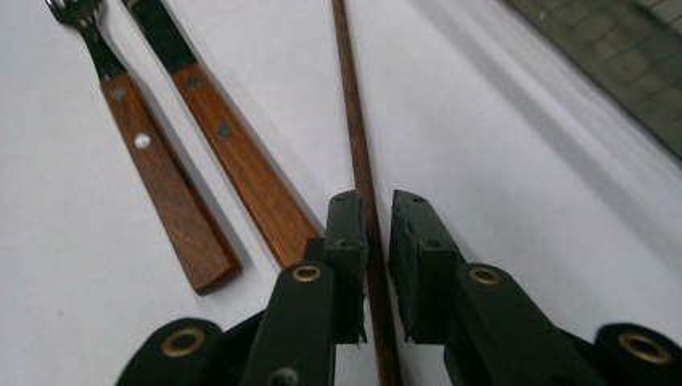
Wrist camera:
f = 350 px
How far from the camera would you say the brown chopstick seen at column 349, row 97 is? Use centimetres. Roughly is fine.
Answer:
Close to 14 cm.
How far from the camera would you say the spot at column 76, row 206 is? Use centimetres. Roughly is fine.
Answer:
Close to 13 cm.
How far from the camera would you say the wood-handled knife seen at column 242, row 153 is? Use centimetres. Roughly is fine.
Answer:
Close to 12 cm.
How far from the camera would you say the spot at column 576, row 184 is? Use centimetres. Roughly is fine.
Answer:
Close to 12 cm.
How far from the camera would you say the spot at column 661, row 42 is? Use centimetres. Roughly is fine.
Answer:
Close to 11 cm.
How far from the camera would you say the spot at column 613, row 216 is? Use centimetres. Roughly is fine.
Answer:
Close to 11 cm.
